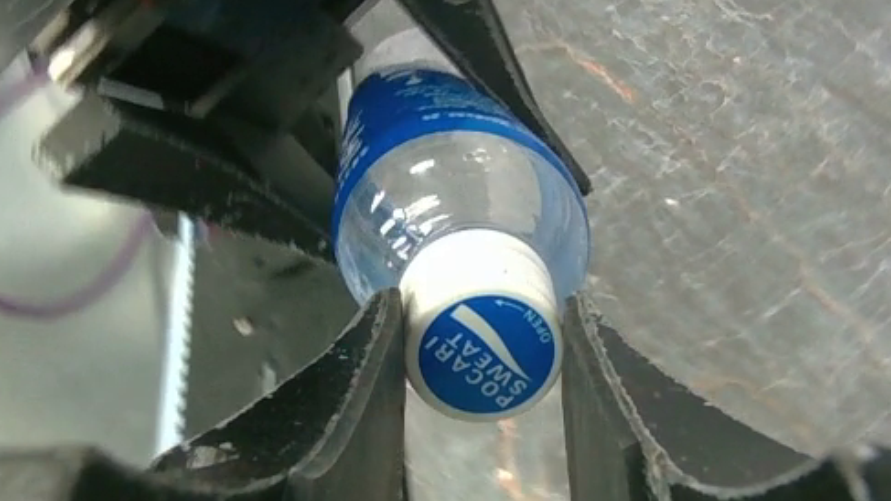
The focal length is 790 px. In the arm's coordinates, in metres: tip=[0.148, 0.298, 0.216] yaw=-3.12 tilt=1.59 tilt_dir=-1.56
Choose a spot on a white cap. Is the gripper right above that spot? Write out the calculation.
White cap: pixel (485, 350)
Going straight down, the gripper lands at: (487, 303)
Gap right in the picture: about 0.001 m
Gap up in the picture: about -0.012 m
Picture right, in the arm's axes = (cos(yaw), sin(yaw)) = (cos(-3.12), sin(-3.12)) = (-1.000, -0.022)
Picture up, in the arm's axes = (-sin(yaw), cos(yaw)) = (0.022, -1.000)
Move = gap right * picture right + gap up * picture up = 0.001 * (-1.000, -0.022) + (-0.012) * (0.022, -1.000) = (-0.001, 0.012) m
Target = tip + move = (0.148, 0.298) + (-0.001, 0.012) = (0.147, 0.310) m
Distance to move = sqrt((-0.001)^2 + 0.012^2) = 0.012 m
Lined up (within 0.02 m)? 0.012 < 0.02, so yes
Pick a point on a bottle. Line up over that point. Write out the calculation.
Bottle: pixel (458, 211)
Going straight down, the gripper lands at: (487, 303)
Gap right in the picture: about -0.006 m
Gap up in the picture: about 0.022 m
Picture right, in the arm's axes = (cos(yaw), sin(yaw)) = (cos(-3.12), sin(-3.12)) = (-1.000, -0.022)
Picture up, in the arm's axes = (-sin(yaw), cos(yaw)) = (0.022, -1.000)
Move = gap right * picture right + gap up * picture up = -0.006 * (-1.000, -0.022) + 0.022 * (0.022, -1.000) = (0.006, -0.022) m
Target = tip + move = (0.148, 0.298) + (0.006, -0.022) = (0.154, 0.276) m
Distance to move = sqrt(0.006^2 + (-0.022)^2) = 0.023 m
Lined up before moving (within 0.02 m)? 0.023 >= 0.02, so no
